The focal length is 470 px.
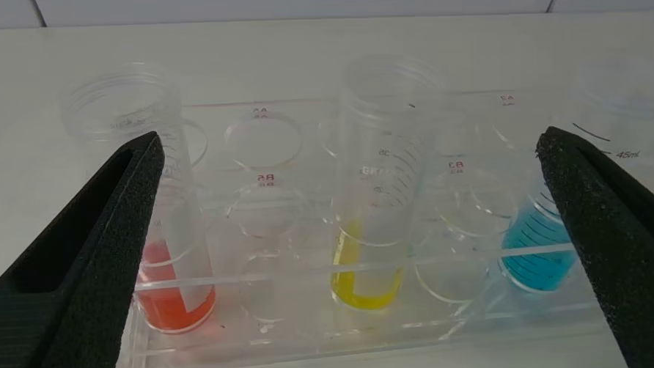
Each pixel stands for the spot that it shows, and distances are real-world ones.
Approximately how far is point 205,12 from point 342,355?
0.263 metres

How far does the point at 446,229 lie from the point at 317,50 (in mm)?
165

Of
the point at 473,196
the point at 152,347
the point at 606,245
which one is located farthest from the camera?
the point at 473,196

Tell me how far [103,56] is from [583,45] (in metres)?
0.361

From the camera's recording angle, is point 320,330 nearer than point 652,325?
No

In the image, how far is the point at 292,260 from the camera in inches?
9.28

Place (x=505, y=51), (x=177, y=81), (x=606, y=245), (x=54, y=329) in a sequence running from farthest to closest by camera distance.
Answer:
1. (x=505, y=51)
2. (x=177, y=81)
3. (x=606, y=245)
4. (x=54, y=329)

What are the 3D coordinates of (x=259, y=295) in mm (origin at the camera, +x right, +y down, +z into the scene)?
(-32, 52, 223)

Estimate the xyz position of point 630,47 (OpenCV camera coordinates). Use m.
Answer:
(0.242, -0.109, 0.374)

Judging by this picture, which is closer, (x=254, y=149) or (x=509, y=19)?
(x=254, y=149)

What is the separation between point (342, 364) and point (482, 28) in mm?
285

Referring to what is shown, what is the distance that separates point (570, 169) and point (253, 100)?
230 mm

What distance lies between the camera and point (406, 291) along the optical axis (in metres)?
0.232

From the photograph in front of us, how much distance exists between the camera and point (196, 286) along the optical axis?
182 mm

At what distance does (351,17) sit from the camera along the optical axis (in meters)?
0.369

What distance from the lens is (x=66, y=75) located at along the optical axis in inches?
12.06

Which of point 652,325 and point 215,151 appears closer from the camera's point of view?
point 652,325

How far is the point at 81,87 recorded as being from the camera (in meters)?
0.295

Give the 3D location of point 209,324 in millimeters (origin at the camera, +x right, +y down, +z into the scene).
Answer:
(-52, 62, 211)

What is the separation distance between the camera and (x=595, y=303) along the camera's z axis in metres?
0.236

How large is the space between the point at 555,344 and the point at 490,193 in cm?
8.5

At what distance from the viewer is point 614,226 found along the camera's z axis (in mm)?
88

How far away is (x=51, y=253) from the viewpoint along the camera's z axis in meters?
0.079
